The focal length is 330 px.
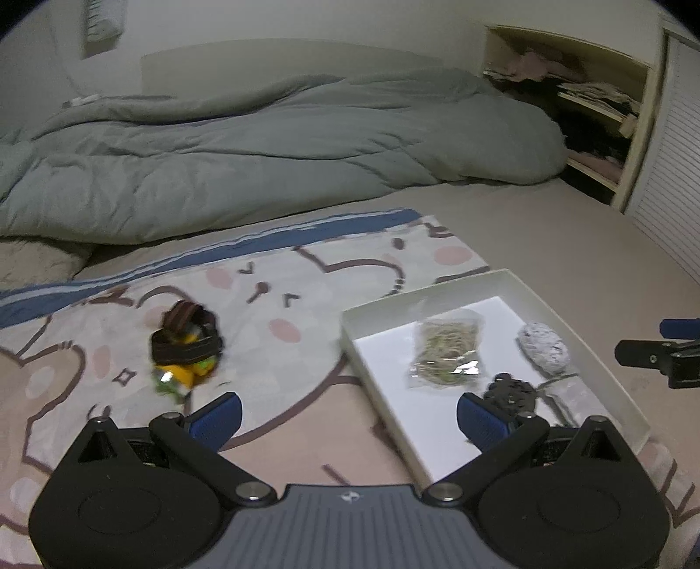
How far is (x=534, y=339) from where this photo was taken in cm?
36.5

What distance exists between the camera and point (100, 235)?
0.464 m

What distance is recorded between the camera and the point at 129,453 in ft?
0.217

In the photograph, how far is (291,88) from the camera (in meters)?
0.798

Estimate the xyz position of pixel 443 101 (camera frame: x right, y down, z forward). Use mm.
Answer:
(329, -758, 919)

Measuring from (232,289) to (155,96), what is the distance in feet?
2.667

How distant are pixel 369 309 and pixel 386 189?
46.1 centimetres

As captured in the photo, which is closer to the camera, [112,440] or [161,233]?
[112,440]

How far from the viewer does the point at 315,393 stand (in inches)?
13.51

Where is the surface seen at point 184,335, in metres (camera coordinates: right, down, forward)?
(-0.169, 0.016, 0.307)

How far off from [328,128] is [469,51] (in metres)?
1.044

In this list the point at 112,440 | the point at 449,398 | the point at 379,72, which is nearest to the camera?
the point at 112,440

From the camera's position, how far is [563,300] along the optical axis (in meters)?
0.505

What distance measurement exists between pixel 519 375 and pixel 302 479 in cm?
28.2

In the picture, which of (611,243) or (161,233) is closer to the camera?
(161,233)

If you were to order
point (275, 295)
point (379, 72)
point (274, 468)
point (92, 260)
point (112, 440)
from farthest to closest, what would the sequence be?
point (379, 72), point (92, 260), point (275, 295), point (274, 468), point (112, 440)

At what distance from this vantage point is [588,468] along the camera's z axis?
0.186ft

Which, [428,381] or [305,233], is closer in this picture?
[428,381]

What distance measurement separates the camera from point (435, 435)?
310 mm

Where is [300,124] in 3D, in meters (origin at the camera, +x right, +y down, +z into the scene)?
(-0.110, -0.447, 0.648)

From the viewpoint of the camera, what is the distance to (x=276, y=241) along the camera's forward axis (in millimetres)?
521

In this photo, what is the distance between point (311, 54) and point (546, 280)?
101.8 cm

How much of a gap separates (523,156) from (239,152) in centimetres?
85.4
